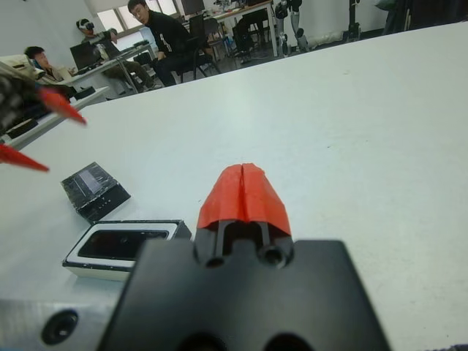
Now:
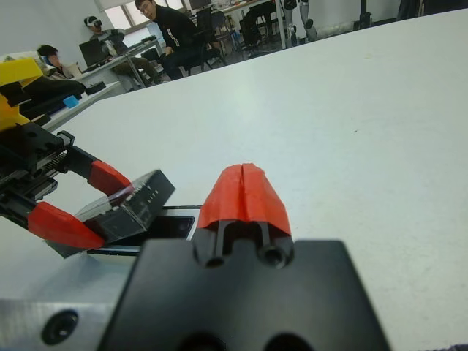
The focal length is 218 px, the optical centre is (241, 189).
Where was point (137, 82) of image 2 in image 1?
[128, 85]
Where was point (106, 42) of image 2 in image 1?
[98, 45]
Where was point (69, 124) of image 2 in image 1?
[55, 130]
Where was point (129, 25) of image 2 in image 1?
[121, 29]
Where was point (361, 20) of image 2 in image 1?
[350, 30]
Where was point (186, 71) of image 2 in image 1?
[178, 76]
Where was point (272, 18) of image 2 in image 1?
[264, 26]
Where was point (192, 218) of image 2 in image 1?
[168, 232]
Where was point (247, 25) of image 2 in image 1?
[240, 32]
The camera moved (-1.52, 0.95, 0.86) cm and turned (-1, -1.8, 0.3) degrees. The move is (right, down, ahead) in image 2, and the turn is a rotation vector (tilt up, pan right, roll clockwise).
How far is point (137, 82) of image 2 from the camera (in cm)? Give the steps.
In image 1: (128, 85)
Lens distortion: small
With the camera's turn undone = (128, 85) rotated by (1, 1.8, -0.3) degrees = (135, 83)
Shift in x = 135 - 137 = -2 px, too small to triangulate
Depth by eye ~ 258.2 cm
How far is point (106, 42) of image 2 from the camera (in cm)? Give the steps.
In image 1: (98, 45)
Lens distortion: small
With the camera's turn undone = (98, 45) rotated by (1, 1.8, -0.3) degrees = (105, 43)
Shift in x = 105 - 106 = -1 px, too small to triangulate
Depth by eye ~ 195.4 cm
